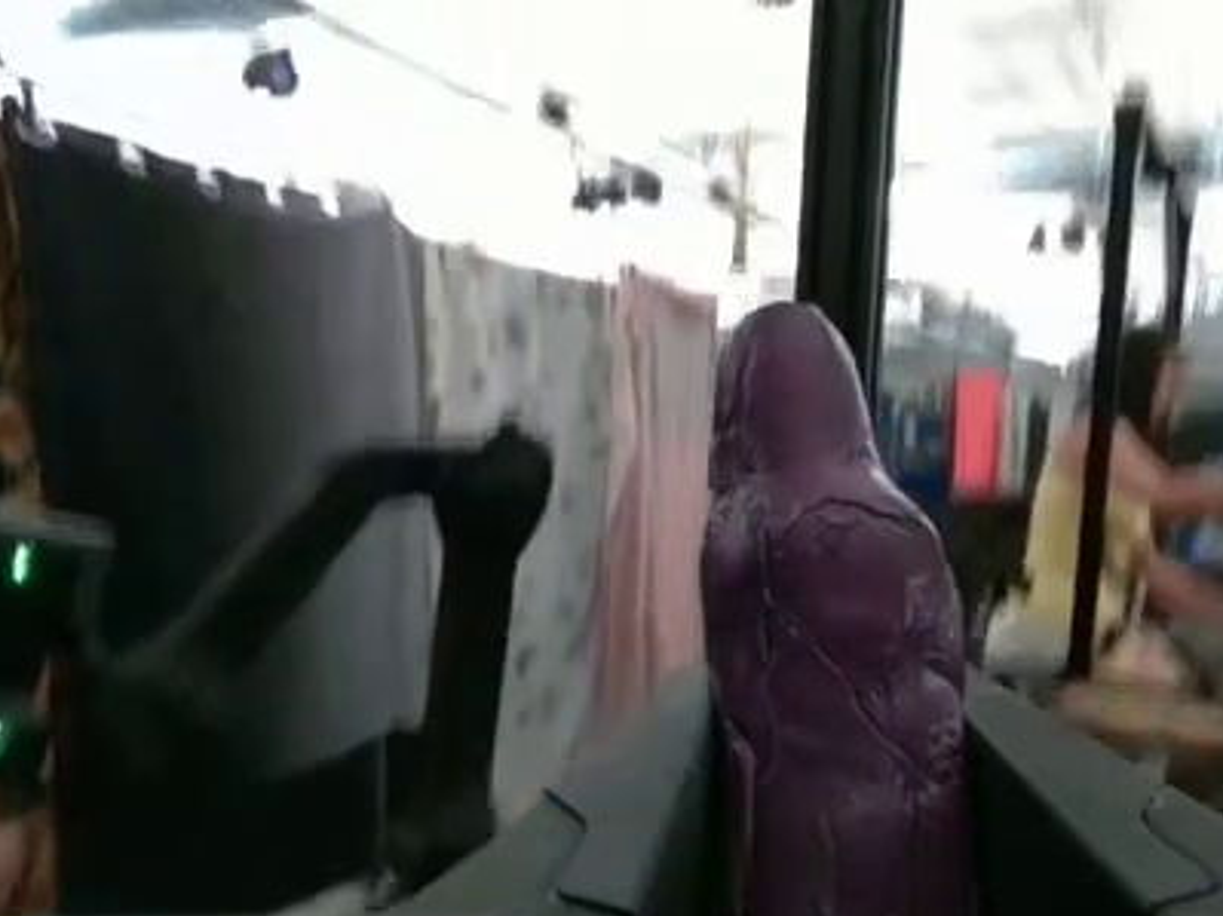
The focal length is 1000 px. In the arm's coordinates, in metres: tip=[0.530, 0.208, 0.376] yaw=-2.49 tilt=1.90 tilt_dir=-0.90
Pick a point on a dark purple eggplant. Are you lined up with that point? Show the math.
Dark purple eggplant: pixel (835, 641)
Spot straight below the gripper: (799, 721)
Offset right in the picture ~ 0.000 m
Offset up in the picture ~ -0.018 m, ignoring height (the point only appears above the landing spot because of the viewpoint)
Picture right, in the arm's axes = (cos(yaw), sin(yaw)) = (cos(-2.49), sin(-2.49)) = (-0.795, -0.606)
Picture up, in the arm's axes = (-sin(yaw), cos(yaw)) = (0.606, -0.795)
Move = offset right * picture right + offset up * picture up = 0.000 * (-0.795, -0.606) + (-0.018) * (0.606, -0.795) = (-0.011, 0.014) m
Goal = tip + move = (0.530, 0.208) + (-0.011, 0.014) = (0.519, 0.222) m
Distance to move = sqrt((-0.011)**2 + 0.014**2) = 0.018 m
Lined up (within 0.02 m)? 0.018 < 0.02, so yes
